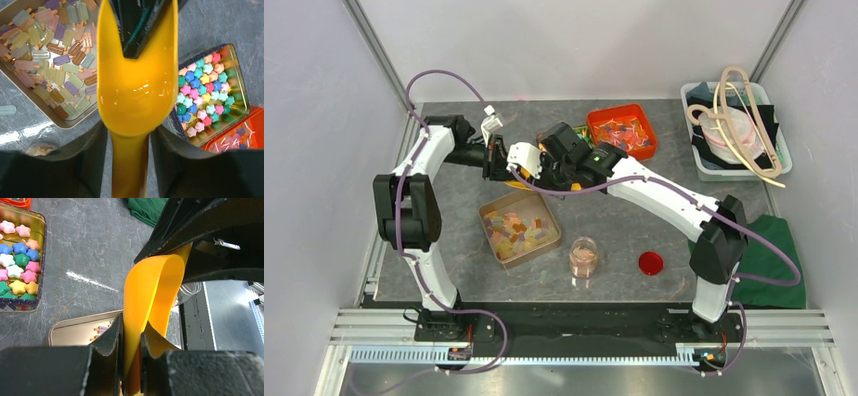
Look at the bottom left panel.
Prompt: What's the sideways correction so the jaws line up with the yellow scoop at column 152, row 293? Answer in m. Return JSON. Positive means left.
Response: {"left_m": -0.014}

